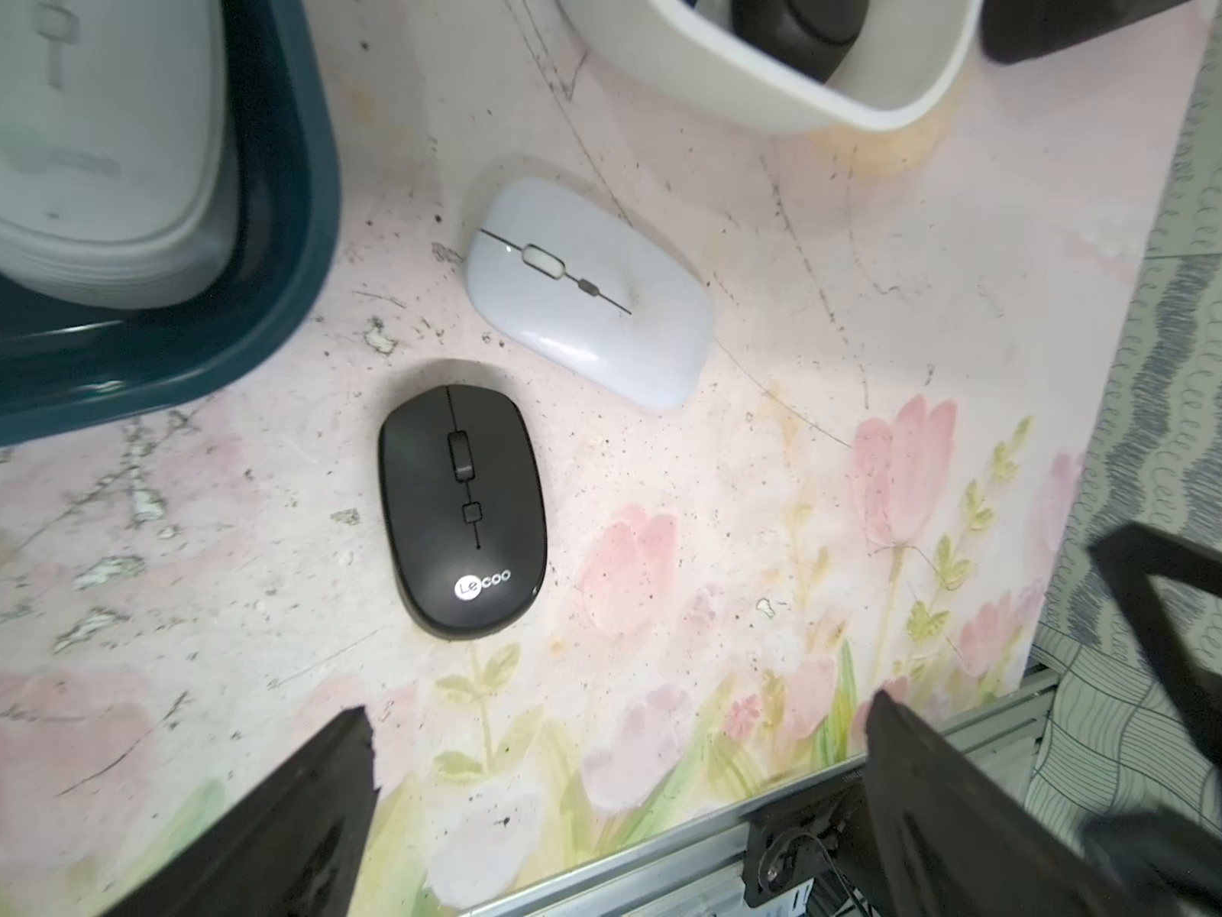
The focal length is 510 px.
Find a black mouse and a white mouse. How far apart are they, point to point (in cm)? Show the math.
Black mouse: pixel (457, 463), depth ~ 18.7 cm
White mouse: pixel (574, 284), depth ~ 19.0 cm
Gap in the image plane ~ 7.5 cm
Depth gap = 19.0 - 18.7 = 0.3 cm
Distance = sqrt(gap in the image plane**2 + depth gap**2) = sqrt(7.5**2 + 0.3**2) = 7.5 cm
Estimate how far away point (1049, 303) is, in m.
0.377
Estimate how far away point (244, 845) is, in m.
0.066
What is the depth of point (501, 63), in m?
0.185
